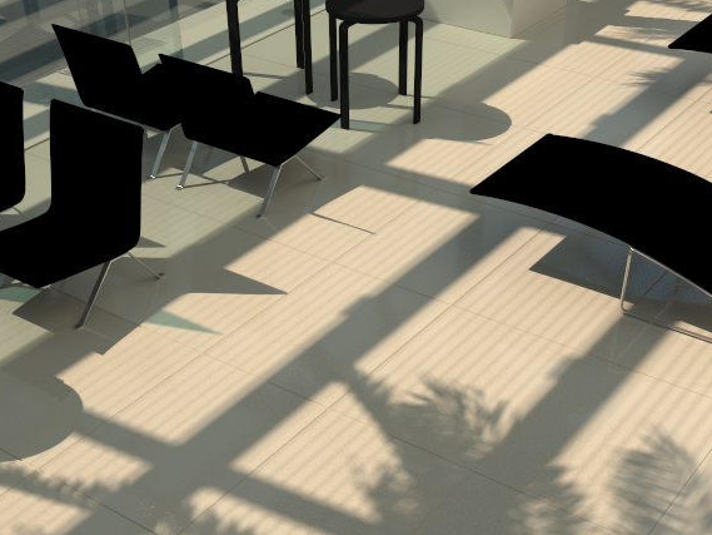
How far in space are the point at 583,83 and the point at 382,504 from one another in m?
5.01

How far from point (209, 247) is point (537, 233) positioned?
6.49 ft

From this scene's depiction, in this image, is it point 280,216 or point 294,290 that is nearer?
point 294,290

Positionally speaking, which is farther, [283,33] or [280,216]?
[283,33]

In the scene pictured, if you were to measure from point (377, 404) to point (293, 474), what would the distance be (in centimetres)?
65

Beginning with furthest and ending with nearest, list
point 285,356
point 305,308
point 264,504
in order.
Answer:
point 305,308
point 285,356
point 264,504

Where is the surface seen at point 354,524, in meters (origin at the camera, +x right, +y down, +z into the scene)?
(0.00, 1.09, 4.58)

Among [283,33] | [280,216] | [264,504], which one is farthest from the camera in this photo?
[283,33]

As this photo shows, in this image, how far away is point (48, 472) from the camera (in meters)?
4.89

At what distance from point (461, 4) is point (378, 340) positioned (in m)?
4.78

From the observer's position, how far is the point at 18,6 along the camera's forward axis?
755cm

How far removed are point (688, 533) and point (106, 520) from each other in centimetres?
250

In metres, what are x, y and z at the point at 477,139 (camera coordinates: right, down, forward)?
(0.84, -0.86, 7.93)

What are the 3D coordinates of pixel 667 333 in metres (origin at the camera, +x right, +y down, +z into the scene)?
(1.64, 0.35, 5.82)

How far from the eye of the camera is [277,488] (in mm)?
4788

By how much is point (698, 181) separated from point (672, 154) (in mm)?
1325

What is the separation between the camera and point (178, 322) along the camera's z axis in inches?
235

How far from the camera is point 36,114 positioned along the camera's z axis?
789 cm

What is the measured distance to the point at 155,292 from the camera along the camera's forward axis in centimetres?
624

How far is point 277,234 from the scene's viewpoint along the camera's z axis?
6.79 meters

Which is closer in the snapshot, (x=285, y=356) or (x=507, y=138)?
(x=285, y=356)

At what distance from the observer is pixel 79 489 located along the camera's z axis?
189 inches

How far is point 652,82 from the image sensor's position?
8783mm
